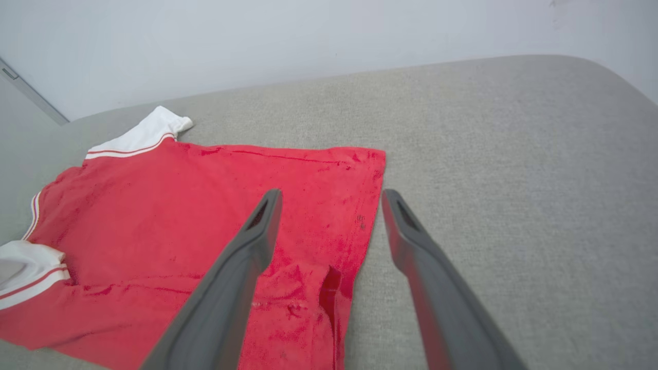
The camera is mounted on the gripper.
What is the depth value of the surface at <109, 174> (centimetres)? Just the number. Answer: 32.5
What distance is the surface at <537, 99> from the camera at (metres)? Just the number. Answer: 0.282
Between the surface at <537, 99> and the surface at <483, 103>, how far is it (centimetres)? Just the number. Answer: 6.1
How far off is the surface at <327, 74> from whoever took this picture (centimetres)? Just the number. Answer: 60.8
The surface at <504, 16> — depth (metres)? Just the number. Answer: 0.474
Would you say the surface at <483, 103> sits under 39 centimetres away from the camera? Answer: Yes
